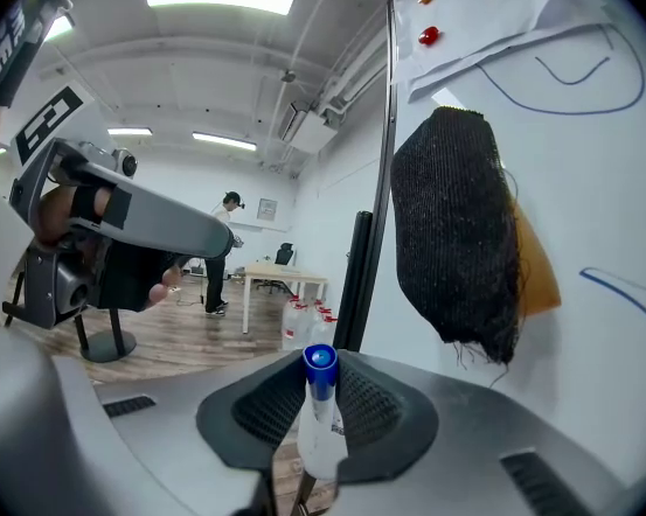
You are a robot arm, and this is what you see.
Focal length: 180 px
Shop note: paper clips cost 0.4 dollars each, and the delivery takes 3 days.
What distance is there between the point at <387, 105> and the black eraser at <456, 224>? Round it. Straight line: 0.2 m.
How far away from the viewer does the point at <189, 276> sit? Round it. Somewhere near 3.6 m.
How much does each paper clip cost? 0.4 dollars
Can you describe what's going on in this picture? A gripper holds a blue-tipped item beside a whiteboard with blue drawings, while a person stands near a table in a bright white room.
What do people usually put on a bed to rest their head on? A pillow
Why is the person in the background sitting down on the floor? The person in the background is actually standing up, not sitting on the floor.
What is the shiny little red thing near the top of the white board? A small red magnet or pin
